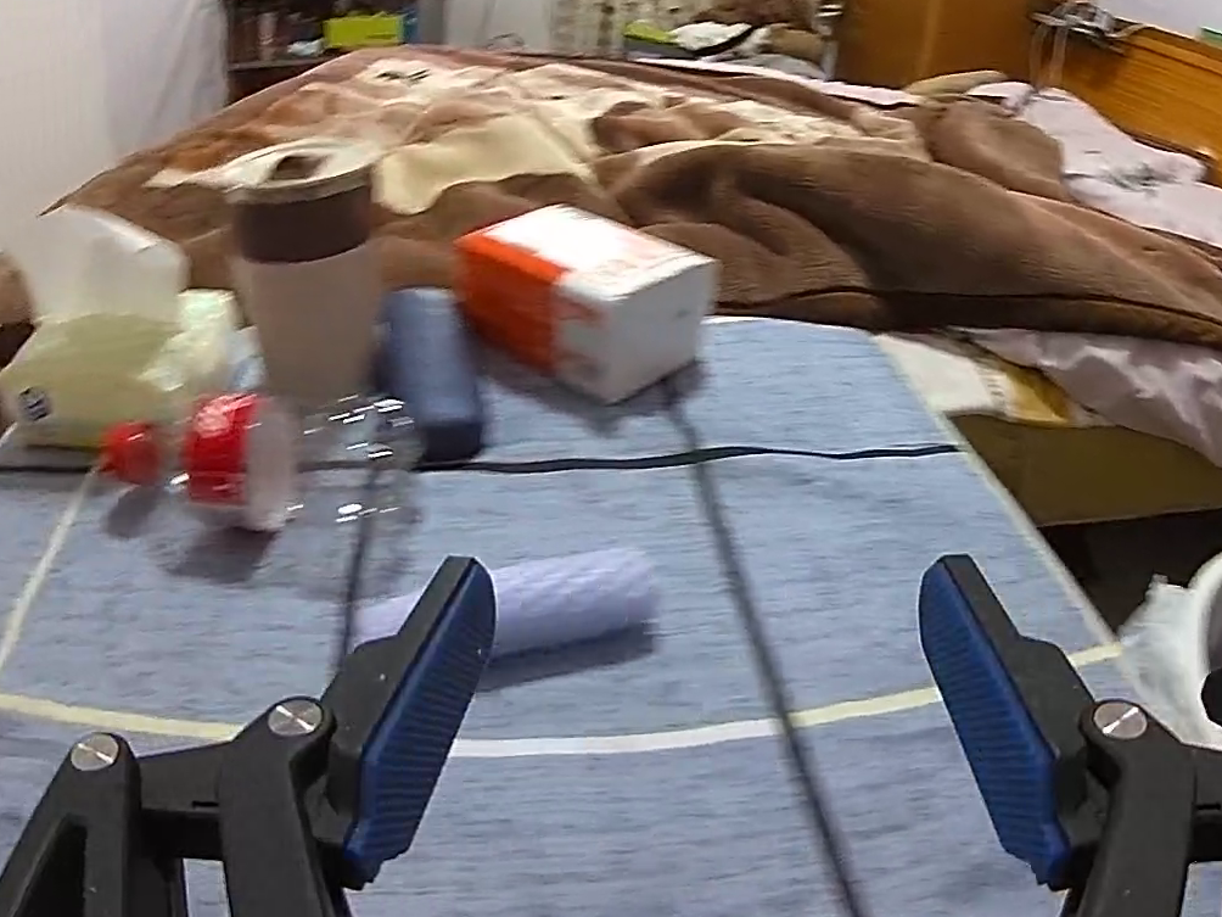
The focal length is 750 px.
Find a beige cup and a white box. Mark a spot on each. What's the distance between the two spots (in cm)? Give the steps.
Beige cup: pixel (306, 290), depth ≈ 33.0 cm
White box: pixel (592, 300), depth ≈ 38.0 cm
Offset in the image plane ≈ 13.8 cm
Depth offset = 38.0 - 33.0 = 5.0 cm
Straight-line distance = √(offset in the image plane² + depth offset²) = √(13.8² + 5.0²) = 14.7 cm
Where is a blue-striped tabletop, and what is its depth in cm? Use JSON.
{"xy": [592, 896], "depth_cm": 18.4}
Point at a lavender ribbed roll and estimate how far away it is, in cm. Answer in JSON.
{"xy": [556, 607], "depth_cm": 25.4}
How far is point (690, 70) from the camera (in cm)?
174.8
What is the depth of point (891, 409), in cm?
43.8
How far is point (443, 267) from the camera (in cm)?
63.1
